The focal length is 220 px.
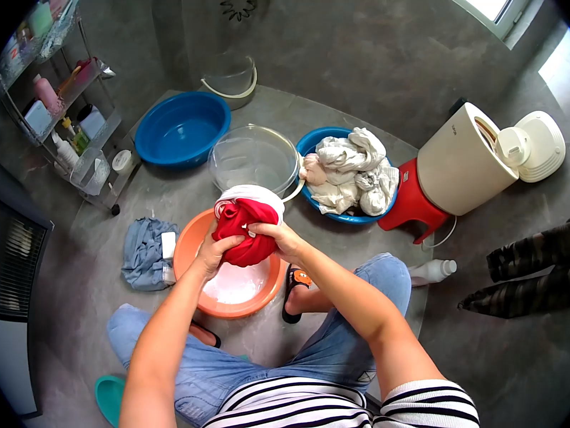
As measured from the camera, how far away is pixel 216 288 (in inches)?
30.18

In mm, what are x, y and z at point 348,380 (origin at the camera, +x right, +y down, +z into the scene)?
(129, 344, 344)

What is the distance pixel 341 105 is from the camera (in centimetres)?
118.7

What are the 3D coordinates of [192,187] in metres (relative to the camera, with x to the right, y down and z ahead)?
(-0.409, -0.117, 0.905)

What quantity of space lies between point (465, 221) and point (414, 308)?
48.4 cm

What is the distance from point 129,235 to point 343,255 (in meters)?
0.893

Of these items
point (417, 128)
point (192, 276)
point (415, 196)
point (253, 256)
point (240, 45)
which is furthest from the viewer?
point (417, 128)

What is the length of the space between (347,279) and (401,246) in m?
0.738

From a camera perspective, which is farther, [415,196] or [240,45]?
[240,45]

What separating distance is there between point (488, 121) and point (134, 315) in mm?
1221

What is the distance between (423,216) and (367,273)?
0.540 metres

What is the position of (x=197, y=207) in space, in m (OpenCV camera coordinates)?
(-0.368, -0.031, 0.878)

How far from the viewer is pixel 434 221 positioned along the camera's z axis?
0.765 meters

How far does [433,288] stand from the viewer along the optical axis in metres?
0.830

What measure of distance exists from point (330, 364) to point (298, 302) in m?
0.327

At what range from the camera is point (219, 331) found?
70.9 centimetres

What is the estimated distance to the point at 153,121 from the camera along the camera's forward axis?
0.846 m

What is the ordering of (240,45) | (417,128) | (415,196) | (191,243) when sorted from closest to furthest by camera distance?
1. (191,243)
2. (415,196)
3. (240,45)
4. (417,128)

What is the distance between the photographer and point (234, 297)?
74.2cm

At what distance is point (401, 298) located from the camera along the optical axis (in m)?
0.368

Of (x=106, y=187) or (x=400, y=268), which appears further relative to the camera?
(x=106, y=187)

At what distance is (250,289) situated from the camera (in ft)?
2.458

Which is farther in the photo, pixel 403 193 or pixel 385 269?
pixel 403 193
